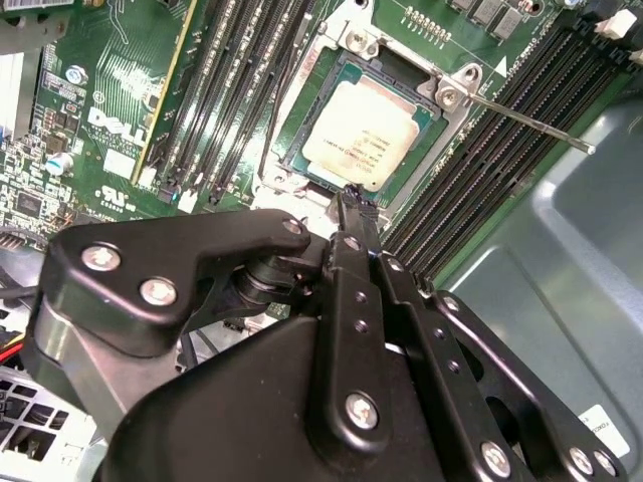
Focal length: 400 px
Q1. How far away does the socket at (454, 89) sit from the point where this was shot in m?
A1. 0.168 m.

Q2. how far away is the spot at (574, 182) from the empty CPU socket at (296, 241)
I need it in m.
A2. I don't see any empty CPU socket in this image.

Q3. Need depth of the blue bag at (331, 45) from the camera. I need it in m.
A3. I'd need a view that shows the blue bag, and this one doesn't.

